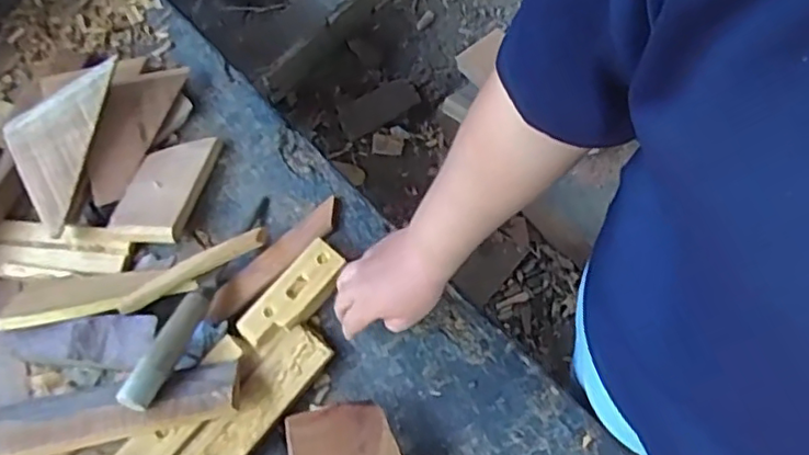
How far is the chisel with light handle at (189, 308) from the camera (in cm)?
66.9
